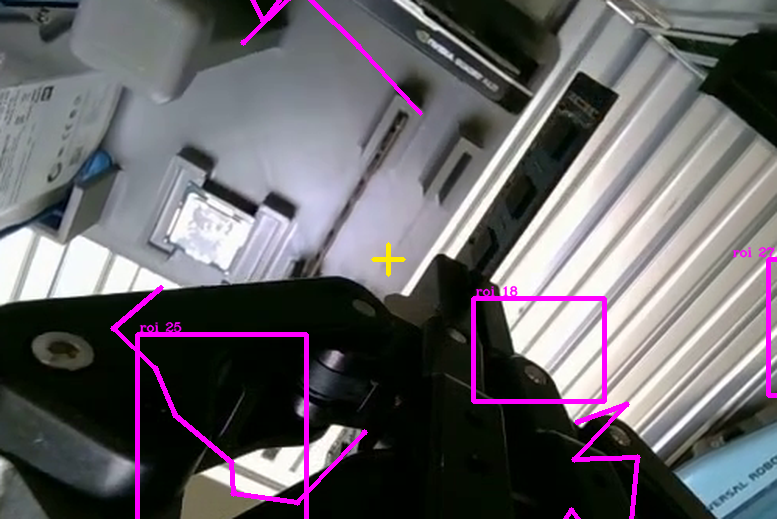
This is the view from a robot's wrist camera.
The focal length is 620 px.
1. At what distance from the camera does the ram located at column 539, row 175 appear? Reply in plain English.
That's 0.147 metres.
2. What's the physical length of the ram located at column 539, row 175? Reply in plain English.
Best guess, 0.052 metres.
